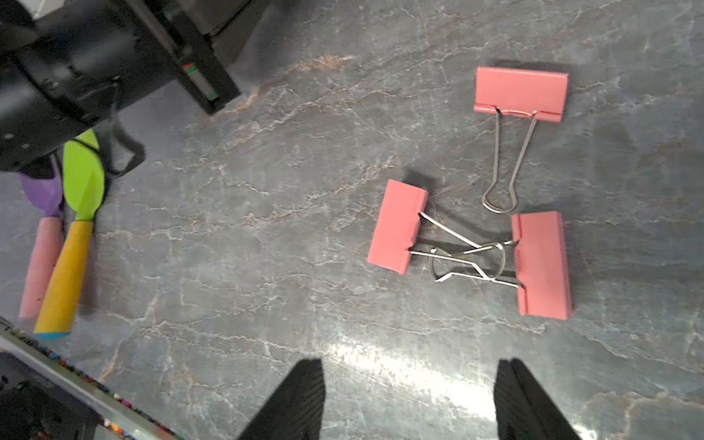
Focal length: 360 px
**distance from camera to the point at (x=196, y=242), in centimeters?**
Around 33.4 cm

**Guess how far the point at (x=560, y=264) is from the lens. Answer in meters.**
Around 0.170 m

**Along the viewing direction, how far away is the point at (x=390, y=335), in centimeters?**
Around 23.6 cm

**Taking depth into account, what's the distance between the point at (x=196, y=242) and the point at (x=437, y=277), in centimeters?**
Around 21.8 cm

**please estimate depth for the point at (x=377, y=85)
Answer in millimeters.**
Around 248 mm

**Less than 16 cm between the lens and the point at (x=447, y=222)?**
No

